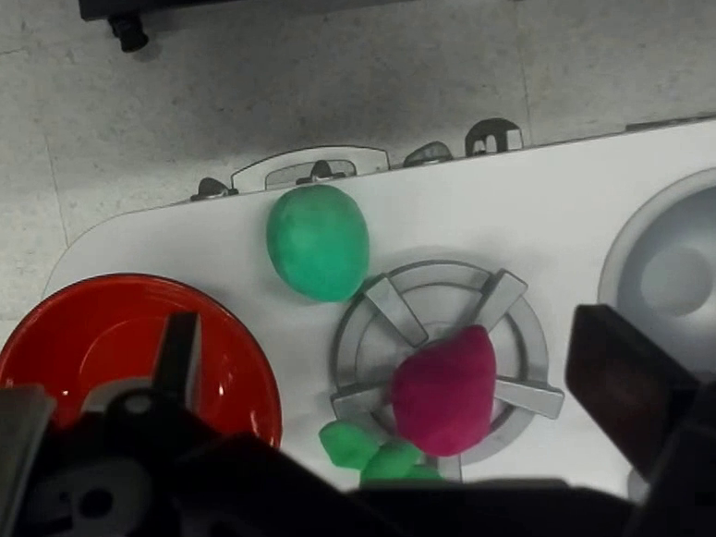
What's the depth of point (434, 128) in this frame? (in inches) I'd estimate 34.4 in.
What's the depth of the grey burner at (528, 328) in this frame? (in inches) I'd estimate 18.4 in.
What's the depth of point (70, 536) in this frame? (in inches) I'd estimate 4.2 in.
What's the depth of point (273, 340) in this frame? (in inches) I'd estimate 17.7 in.
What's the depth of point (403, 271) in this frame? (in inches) I'd estimate 17.7 in.
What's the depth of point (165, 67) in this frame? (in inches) I'd estimate 32.7 in.
